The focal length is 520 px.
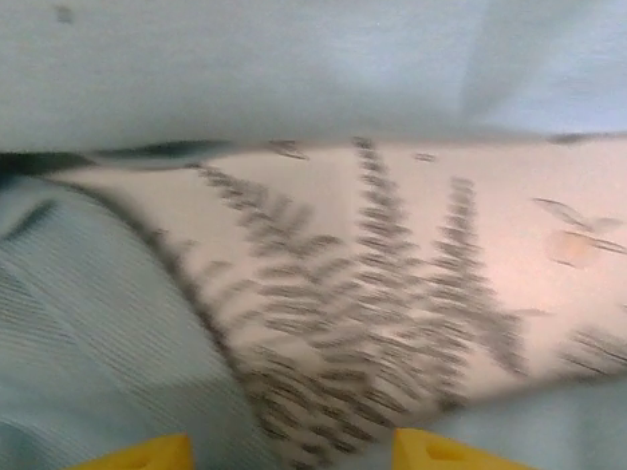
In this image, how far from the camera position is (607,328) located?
0.127 metres

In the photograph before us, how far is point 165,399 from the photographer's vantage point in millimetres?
123

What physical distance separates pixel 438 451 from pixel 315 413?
0.167 ft

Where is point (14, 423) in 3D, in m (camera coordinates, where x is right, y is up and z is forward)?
(-0.073, -0.046, 0.119)

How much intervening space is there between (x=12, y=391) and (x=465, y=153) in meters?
0.123

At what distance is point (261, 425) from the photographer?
127 mm

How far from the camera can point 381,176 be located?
5.06 inches

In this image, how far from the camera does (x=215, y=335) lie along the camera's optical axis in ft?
0.420

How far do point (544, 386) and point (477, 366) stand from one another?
0.016m

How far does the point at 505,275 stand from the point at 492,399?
0.099 ft

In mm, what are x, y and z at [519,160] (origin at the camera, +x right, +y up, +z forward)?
(49, 18, 128)

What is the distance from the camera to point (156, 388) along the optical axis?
4.82 inches

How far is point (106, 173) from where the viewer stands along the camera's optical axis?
0.425 feet

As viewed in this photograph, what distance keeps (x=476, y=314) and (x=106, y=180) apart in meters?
0.097

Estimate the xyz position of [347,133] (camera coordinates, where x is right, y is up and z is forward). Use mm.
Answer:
(8, 24, 124)

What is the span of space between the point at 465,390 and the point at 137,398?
0.261ft

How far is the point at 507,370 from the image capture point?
0.415 ft

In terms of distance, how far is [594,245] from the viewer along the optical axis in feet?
0.418
